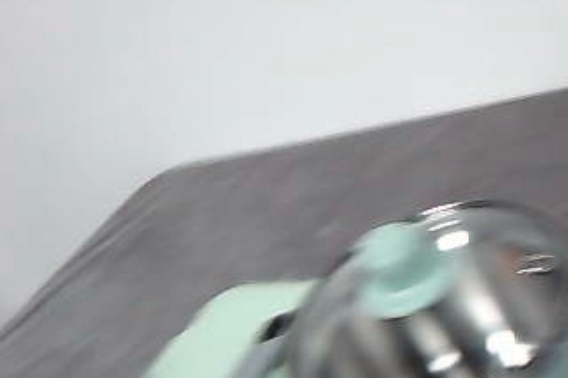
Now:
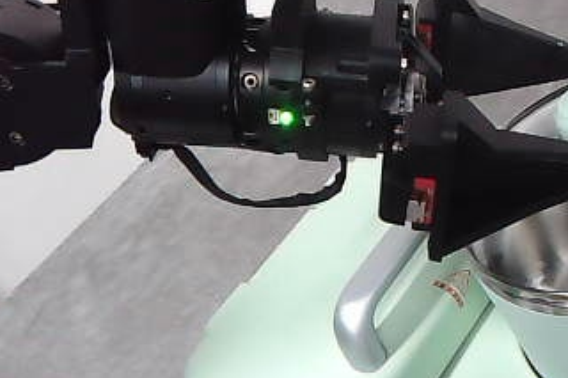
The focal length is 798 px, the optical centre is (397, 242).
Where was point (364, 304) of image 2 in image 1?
out of view
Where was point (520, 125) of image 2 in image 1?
[341, 272]
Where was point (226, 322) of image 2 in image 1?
out of view
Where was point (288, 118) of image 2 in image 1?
moved
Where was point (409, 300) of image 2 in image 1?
out of view
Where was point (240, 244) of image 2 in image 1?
out of view
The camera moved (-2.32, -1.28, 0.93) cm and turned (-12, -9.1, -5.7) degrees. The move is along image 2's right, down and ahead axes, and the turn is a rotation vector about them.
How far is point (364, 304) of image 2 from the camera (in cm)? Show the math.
In image 1: out of view, so can't triangulate
Depth ≈ 42.0 cm
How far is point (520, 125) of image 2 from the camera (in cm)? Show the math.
In image 1: (341, 272)
Lens distortion: small
With the camera's turn undone = (341, 272) rotated by (12, 9.1, 5.7) degrees = (474, 104)
Parallax in x = 474 − 520 = -46 px
Pixels from centre = 474 − 397 = 77 px
Depth = (focal length × move right − pixels from centre × move ahead) ÷ parallax = (798 × (-2.32) − 77 × 0.93) ÷ (-46) = (-1851.36 − 71.61) ÷ (-46) = -1922.97 ÷ (-46) = 41.8 cm
